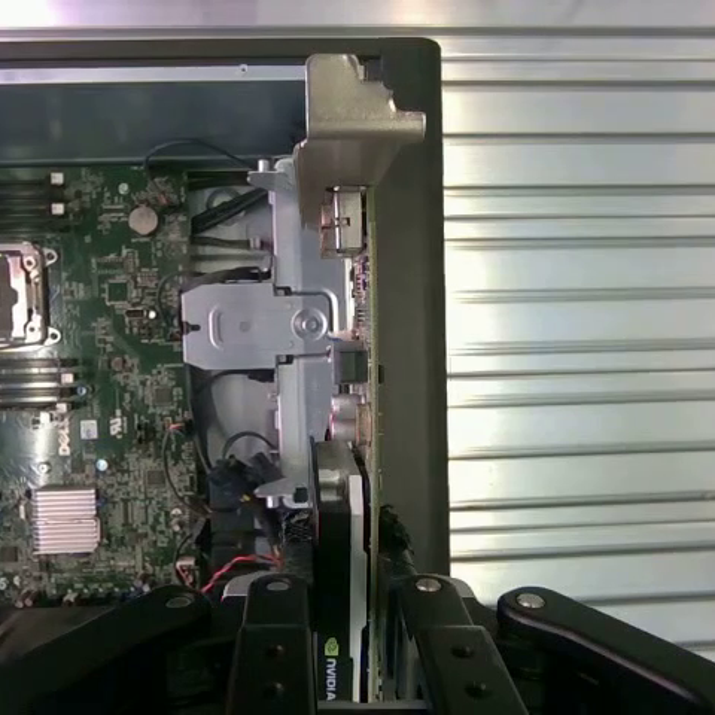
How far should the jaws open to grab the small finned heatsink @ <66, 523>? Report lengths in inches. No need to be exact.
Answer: About 2 in.
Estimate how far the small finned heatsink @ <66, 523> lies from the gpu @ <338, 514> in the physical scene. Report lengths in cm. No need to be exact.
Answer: About 34 cm.
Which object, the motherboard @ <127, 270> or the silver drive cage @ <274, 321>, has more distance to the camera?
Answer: The motherboard.
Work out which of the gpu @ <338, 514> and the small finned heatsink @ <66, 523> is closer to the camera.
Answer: The gpu.
